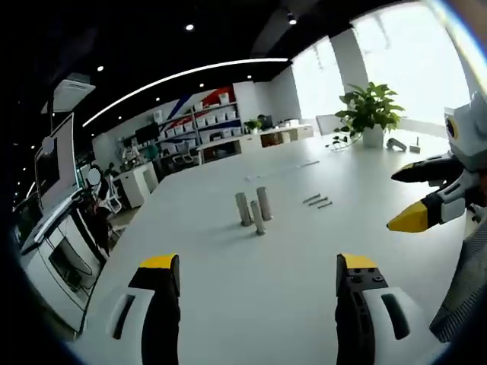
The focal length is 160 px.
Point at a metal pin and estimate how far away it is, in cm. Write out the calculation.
Position in the image: (240, 198)
Edges: (239, 192), (247, 226)
Apparent size = √((247 - 239)² + (226 - 192)²) = 35 px
True size ≈ 6.8 cm
Distance = focal length · true size / apparent size = 160 · 6.8 / 35 = 31.1 cm
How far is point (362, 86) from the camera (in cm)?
181.0
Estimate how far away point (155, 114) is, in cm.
423.0
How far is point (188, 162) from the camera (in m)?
4.450
